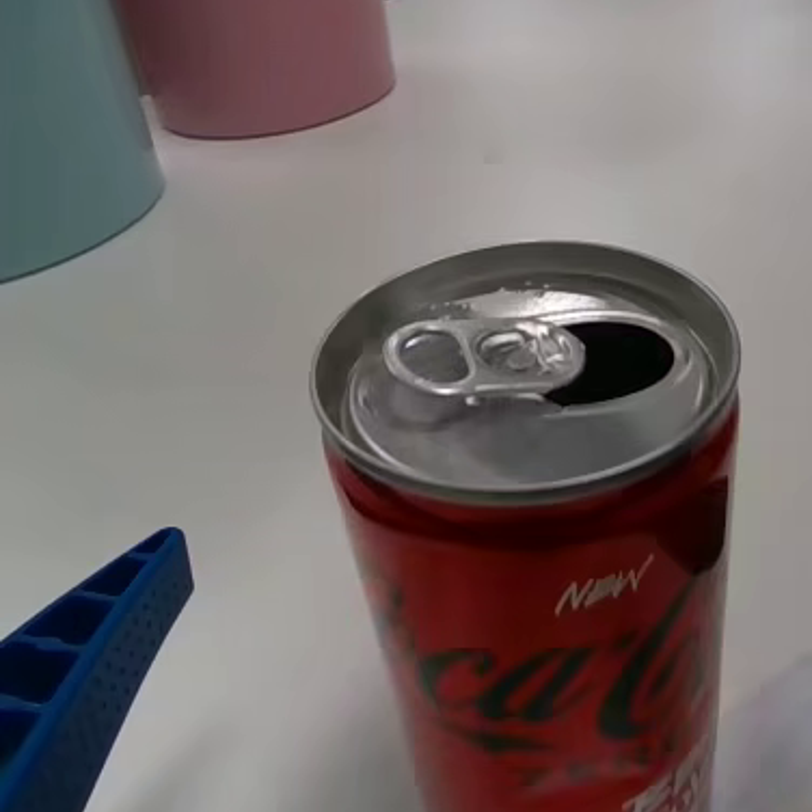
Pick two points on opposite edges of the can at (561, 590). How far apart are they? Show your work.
True size ≈ 4.7 cm
Edge pixels: (363, 584), (724, 596)
Size in the image = √((724 − 363)² + (596 − 584)²) = 361 px
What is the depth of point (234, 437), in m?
0.255
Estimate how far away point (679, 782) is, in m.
0.123
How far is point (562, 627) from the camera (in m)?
0.096
